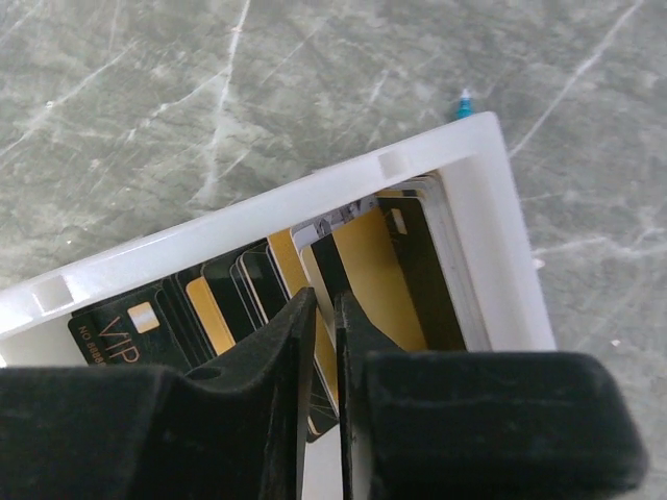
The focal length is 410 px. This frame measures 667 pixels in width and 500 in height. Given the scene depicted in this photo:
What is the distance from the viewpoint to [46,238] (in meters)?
0.162

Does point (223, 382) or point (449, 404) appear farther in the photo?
point (223, 382)

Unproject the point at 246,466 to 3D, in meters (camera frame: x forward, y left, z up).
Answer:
(0.060, 0.014, -0.032)

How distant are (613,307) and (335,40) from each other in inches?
8.39

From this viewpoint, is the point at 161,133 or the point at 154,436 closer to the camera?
the point at 154,436

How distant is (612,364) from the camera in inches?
9.53

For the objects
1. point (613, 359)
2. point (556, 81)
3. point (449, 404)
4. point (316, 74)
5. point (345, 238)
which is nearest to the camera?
point (449, 404)

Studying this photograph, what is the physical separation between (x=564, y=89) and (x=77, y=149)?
0.755ft

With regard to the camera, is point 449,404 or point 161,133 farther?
point 161,133

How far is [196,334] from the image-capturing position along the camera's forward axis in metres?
0.164

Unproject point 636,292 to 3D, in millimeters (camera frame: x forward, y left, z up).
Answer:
(240, -174, -27)

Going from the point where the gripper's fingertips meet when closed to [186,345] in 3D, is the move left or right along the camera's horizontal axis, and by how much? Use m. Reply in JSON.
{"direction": "left", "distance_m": 0.059}

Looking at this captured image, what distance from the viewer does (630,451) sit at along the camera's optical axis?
0.095 ft

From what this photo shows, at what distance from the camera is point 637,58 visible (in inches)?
8.64

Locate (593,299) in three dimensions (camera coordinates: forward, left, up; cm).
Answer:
(23.2, -14.4, -3.0)

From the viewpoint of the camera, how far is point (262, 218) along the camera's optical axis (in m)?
0.117

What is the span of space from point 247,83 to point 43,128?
3.18 inches

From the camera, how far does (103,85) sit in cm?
16.0

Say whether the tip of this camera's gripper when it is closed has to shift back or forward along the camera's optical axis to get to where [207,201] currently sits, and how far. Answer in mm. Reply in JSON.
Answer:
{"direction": "forward", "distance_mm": 25}

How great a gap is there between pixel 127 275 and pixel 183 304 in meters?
0.054

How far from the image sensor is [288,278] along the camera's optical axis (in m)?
0.157

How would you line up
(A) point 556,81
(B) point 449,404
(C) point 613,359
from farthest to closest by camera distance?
(C) point 613,359 → (A) point 556,81 → (B) point 449,404

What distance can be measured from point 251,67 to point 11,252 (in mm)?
121

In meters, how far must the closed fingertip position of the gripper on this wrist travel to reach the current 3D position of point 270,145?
0.073

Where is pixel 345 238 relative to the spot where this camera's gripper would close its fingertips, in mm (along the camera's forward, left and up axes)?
(9, -5, 20)

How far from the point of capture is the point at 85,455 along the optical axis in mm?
29
